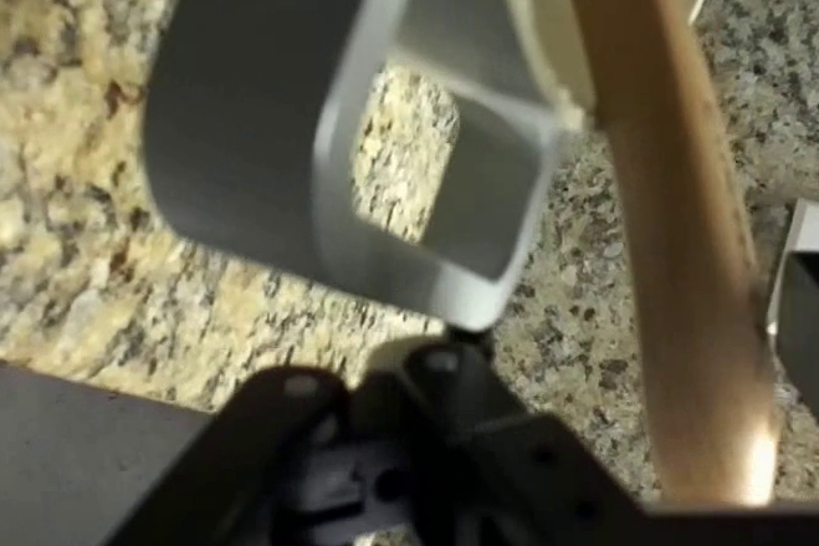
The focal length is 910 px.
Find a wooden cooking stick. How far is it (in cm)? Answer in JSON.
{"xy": [687, 230], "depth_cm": 13.7}
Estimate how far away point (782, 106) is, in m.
0.471
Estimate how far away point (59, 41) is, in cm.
17.8
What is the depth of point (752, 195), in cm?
46.1
